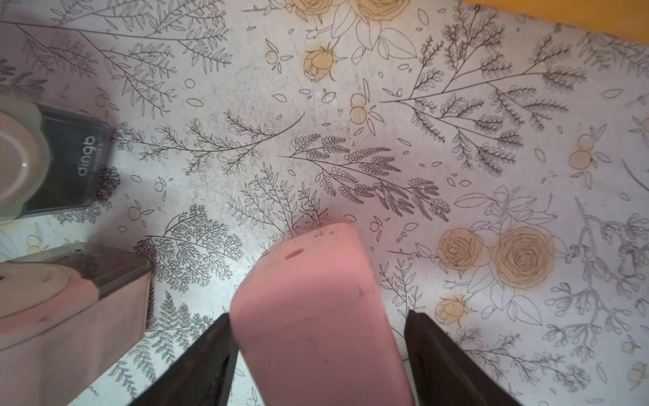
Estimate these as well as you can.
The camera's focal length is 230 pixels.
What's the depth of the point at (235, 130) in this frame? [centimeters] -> 14.9
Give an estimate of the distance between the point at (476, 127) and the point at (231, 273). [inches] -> 7.2
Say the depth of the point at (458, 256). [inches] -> 5.9
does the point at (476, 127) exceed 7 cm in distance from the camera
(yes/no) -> yes
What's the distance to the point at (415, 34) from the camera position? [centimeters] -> 13.8
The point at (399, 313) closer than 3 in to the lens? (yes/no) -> no
